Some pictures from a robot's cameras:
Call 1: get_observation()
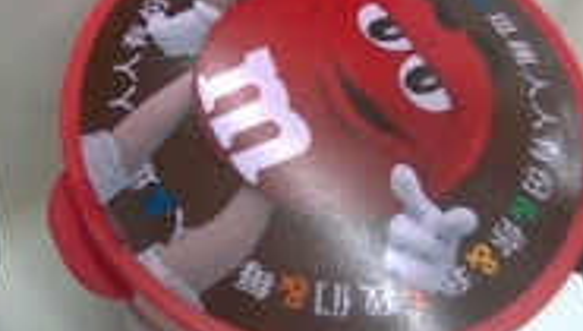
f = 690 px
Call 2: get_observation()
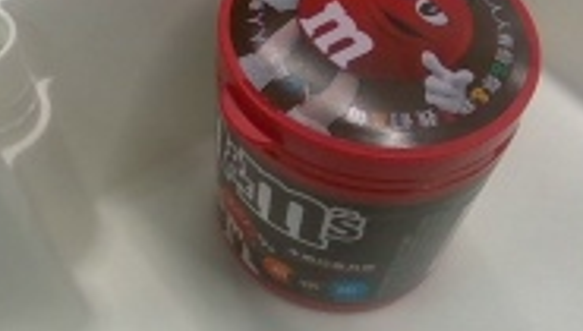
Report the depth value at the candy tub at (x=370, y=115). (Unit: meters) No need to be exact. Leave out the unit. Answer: 0.12
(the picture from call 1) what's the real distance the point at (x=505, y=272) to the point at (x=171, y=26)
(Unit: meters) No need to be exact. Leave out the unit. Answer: 0.05
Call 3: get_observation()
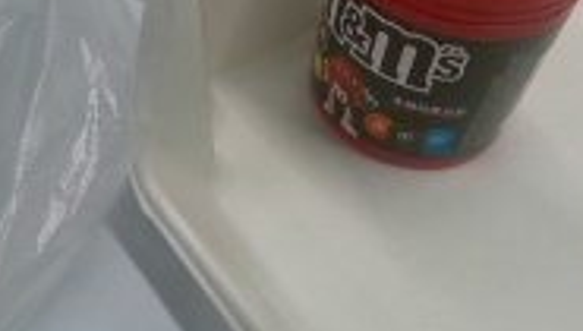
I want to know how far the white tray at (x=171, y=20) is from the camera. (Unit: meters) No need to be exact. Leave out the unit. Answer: 0.14
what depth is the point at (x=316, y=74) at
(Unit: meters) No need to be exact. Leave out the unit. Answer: 0.21
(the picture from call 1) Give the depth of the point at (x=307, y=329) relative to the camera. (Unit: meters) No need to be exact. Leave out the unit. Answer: 0.07
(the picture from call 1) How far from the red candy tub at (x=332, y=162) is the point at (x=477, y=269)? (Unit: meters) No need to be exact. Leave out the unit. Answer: 0.02
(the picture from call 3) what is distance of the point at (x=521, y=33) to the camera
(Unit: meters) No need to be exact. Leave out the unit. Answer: 0.17
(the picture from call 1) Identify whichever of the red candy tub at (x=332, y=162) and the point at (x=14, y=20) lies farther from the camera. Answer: point at (x=14, y=20)
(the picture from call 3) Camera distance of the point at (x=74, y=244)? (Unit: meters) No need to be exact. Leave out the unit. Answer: 0.16
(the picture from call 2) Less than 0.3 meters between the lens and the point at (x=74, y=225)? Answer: yes
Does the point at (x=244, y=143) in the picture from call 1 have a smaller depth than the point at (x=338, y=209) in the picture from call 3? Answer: yes
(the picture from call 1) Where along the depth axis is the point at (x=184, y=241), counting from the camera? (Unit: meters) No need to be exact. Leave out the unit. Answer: 0.07
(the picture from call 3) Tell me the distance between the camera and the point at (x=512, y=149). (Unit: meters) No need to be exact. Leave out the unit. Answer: 0.22
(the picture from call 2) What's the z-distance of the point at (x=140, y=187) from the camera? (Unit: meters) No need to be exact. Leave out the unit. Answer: 0.19
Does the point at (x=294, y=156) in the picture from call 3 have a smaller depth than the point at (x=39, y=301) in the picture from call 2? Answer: no
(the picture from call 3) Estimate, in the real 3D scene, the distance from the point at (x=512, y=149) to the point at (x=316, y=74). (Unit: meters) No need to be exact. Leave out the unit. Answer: 0.07
